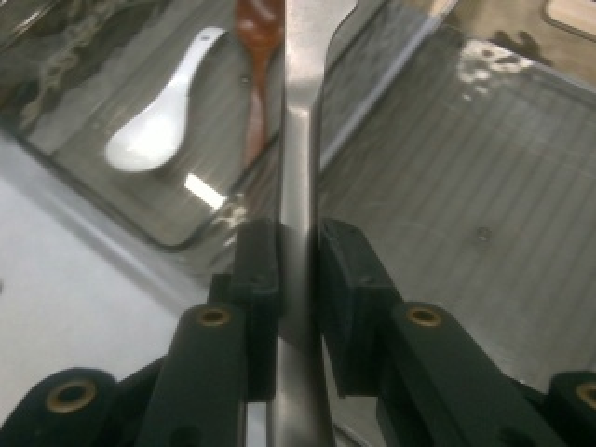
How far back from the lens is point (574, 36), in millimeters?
Point (574, 36) sits about 261 millimeters away.
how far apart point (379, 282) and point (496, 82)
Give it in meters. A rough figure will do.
Around 0.25 meters.
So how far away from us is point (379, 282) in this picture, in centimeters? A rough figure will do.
Estimated at 7 centimeters.
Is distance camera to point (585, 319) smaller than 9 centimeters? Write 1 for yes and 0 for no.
0
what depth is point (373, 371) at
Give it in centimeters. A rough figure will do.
About 7 centimeters from the camera.
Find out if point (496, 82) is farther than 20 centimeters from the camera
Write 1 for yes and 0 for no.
1
